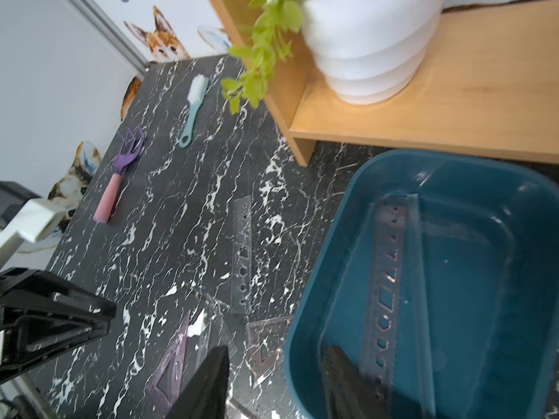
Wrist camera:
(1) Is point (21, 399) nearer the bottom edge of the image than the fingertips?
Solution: Yes.
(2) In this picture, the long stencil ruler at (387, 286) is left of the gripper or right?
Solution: For the long stencil ruler at (387, 286), it's right.
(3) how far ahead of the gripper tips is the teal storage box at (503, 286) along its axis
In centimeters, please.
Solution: 11.1 cm ahead.
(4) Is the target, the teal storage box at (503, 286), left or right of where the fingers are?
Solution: right
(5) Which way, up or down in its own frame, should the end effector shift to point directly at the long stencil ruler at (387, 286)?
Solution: Move down.
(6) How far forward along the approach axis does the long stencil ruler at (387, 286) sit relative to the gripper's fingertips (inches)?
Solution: 5.6 in more.
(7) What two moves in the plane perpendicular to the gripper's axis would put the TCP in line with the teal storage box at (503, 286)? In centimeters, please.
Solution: It's 20.4 cm right and 6.1 cm down in the gripper's frame.
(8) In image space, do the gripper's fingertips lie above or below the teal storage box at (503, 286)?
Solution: The gripper's fingertips appear below the teal storage box at (503, 286) in the image.
